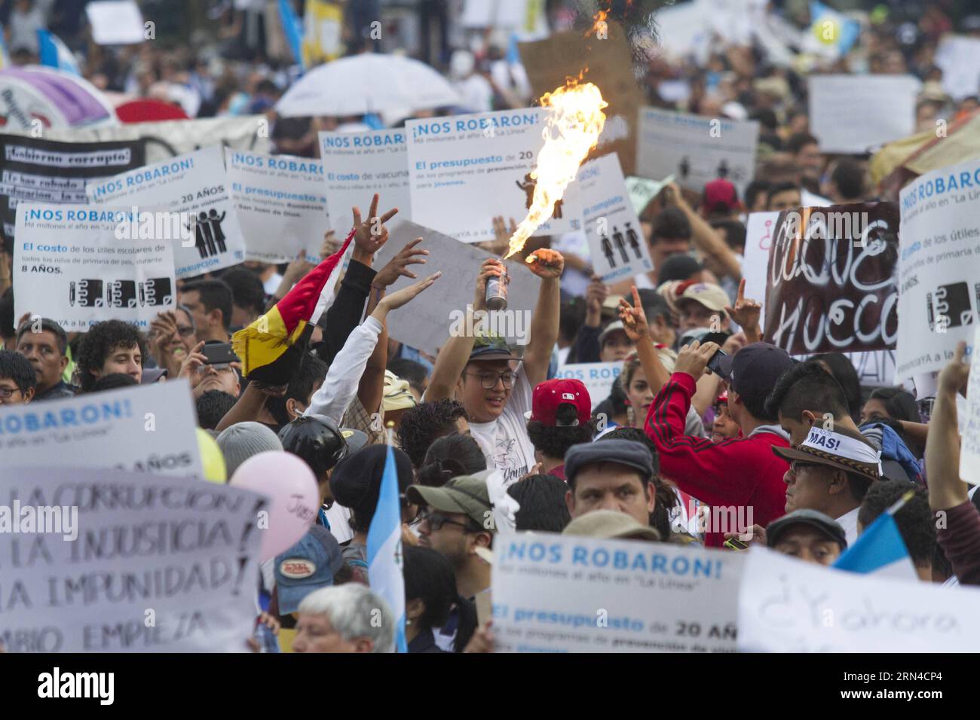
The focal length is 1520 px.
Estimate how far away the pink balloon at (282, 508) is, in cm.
443.8
